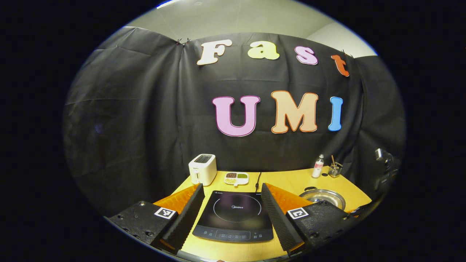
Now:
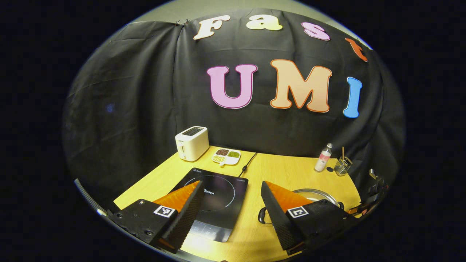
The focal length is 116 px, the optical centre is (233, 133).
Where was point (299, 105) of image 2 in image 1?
[294, 129]
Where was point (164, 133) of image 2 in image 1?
[169, 162]
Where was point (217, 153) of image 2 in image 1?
[227, 176]
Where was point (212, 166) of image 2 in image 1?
[227, 188]
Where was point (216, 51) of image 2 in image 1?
[221, 81]
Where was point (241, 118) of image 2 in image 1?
[246, 144]
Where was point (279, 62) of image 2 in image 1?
[278, 93]
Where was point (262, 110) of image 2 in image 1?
[264, 135]
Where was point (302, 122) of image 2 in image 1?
[296, 141]
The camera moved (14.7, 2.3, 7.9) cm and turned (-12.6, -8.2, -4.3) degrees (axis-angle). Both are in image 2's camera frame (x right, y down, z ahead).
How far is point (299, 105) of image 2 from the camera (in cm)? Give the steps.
Same point in image 1: (294, 129)
Lens distortion: too large to triangulate
Depth ≈ 51.6 cm
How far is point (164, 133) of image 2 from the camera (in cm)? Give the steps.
Same point in image 1: (169, 162)
Lens distortion: too large to triangulate
Depth ≈ 74.2 cm
